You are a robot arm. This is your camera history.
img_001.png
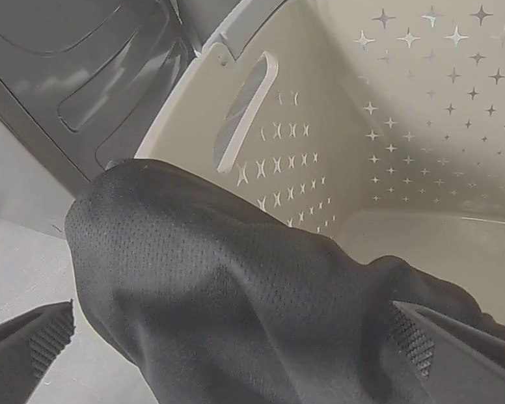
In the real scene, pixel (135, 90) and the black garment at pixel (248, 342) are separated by 18.3 in, point to point.
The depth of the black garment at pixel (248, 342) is 4.3 in.
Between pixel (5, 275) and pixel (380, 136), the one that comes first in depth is pixel (380, 136).
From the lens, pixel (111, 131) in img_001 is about 17.5 in away.
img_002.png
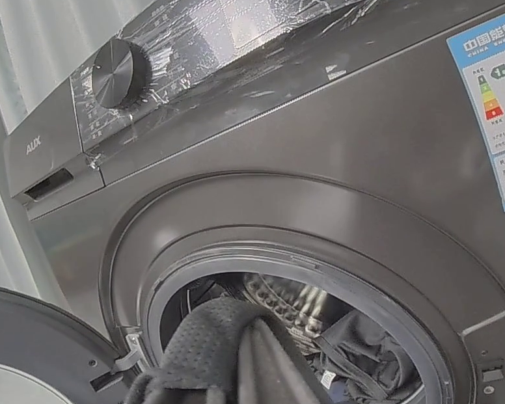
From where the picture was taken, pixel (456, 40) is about 6.4 in away.
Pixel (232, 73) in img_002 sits 8.6 in from the camera.
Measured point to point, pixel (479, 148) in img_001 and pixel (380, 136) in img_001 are 4.3 in apart.
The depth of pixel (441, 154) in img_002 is 7.5 in.
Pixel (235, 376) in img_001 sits 4.6 in from the camera.
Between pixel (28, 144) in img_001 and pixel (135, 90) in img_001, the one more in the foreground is pixel (28, 144) in img_001.
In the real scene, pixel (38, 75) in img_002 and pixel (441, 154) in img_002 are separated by 52.2 in, point to point.
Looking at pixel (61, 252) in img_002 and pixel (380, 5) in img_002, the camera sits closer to pixel (380, 5) in img_002.
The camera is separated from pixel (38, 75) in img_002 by 41.4 in.
